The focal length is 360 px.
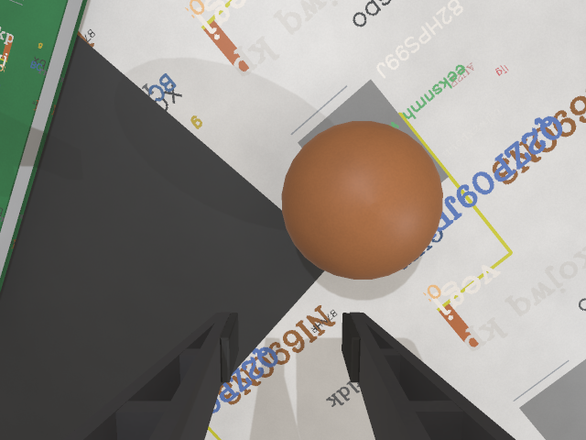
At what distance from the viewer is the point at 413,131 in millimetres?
183

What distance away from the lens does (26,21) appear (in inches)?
6.58

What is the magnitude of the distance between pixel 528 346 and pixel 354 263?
13.2 centimetres

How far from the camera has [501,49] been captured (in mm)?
178

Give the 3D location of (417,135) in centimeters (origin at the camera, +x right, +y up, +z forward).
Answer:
(6.3, 4.3, 18.3)

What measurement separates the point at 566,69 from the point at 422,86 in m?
0.070

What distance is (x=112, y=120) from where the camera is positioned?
0.606 feet

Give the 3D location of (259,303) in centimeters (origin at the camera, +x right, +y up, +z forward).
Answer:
(-1.8, -4.5, 19.5)

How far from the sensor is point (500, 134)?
183 mm

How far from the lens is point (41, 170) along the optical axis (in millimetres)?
188

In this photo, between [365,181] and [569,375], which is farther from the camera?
[569,375]

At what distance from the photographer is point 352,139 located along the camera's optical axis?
130mm

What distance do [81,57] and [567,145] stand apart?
0.810 ft

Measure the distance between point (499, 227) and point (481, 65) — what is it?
8.2 cm

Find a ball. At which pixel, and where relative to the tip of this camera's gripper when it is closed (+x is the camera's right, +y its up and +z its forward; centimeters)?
(362, 200), offset (2.4, 4.2, 0.8)

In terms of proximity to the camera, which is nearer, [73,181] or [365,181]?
[365,181]

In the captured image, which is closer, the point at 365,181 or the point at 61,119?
the point at 365,181

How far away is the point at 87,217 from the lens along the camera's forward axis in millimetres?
191
